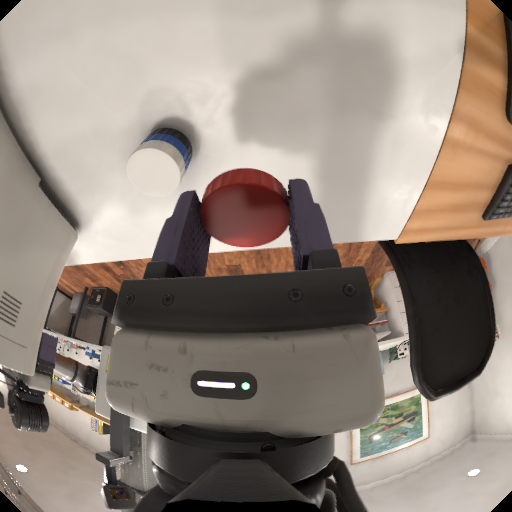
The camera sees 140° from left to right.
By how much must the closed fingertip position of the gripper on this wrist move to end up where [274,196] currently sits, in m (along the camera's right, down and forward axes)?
(0.016, -0.001, -0.022)

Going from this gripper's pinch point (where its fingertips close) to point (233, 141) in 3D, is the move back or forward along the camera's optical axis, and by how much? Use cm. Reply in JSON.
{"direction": "forward", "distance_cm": 5.3}

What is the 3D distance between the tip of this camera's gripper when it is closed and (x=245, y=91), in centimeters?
11.0

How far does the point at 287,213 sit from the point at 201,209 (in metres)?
0.049

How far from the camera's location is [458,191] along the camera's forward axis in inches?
7.96

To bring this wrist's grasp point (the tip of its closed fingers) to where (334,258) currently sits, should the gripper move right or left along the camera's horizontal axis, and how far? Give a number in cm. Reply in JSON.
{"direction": "right", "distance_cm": 3.6}

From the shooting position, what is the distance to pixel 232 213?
0.380 ft

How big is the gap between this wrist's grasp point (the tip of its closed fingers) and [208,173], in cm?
11.2

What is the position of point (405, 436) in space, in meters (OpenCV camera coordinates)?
(1.654, 1.997, 1.257)

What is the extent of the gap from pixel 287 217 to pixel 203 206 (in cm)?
4.8

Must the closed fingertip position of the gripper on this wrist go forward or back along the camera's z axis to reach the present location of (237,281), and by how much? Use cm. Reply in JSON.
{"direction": "back", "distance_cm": 5.9}

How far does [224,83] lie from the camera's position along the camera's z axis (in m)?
0.132

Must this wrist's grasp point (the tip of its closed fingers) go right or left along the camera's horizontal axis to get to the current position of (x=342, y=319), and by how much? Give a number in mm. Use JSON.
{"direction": "right", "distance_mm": 32}

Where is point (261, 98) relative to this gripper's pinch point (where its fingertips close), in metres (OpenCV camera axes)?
(0.011, -0.105, 0.017)

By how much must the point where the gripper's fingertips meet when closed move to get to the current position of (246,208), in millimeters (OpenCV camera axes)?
(1, 4, -15)

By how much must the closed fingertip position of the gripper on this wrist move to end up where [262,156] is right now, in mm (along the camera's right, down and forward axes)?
(13, -70, 68)

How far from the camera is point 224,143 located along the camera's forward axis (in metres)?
0.182

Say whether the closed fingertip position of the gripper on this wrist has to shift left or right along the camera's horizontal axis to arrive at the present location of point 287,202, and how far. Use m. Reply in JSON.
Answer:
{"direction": "right", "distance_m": 0.024}

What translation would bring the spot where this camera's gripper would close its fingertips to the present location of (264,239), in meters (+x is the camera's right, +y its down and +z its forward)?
(0.012, 0.020, 0.008)

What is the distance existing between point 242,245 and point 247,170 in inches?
2.06
